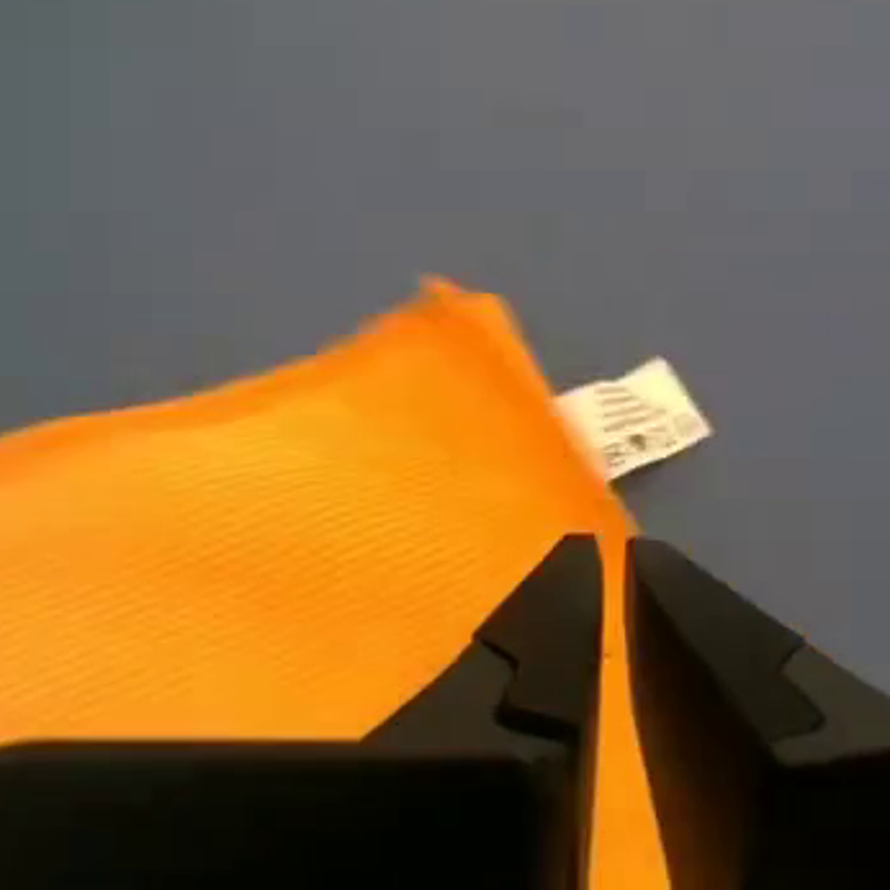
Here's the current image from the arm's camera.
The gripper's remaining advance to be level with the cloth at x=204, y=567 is 1.7 inches.
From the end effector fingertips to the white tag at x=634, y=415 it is 3.4 inches.
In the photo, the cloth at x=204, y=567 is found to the left of the gripper.
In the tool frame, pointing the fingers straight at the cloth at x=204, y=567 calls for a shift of 2.8 inches to the left and 0.9 inches down.
